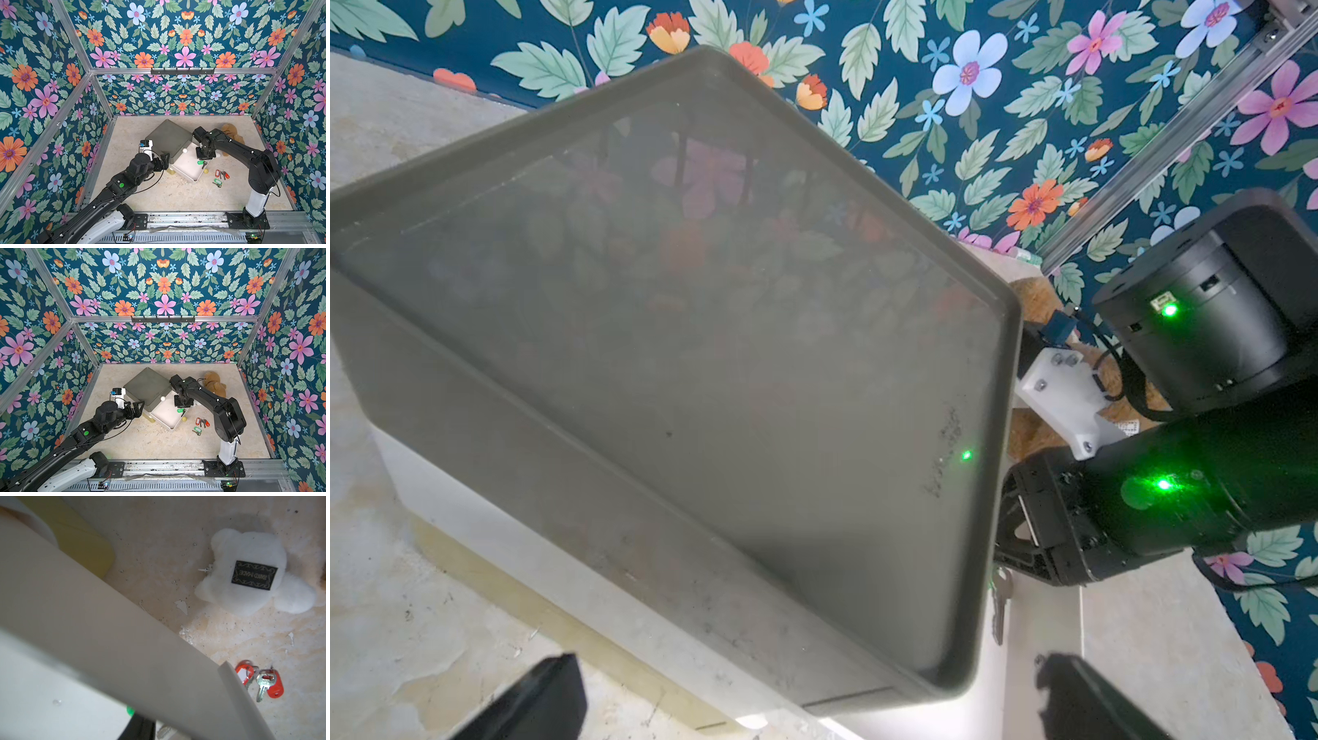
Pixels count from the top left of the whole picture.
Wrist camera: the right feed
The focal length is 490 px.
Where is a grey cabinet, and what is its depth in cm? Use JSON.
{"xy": [673, 327], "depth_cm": 15.4}
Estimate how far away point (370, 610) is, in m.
0.244
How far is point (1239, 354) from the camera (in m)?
0.180
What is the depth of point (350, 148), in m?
0.363
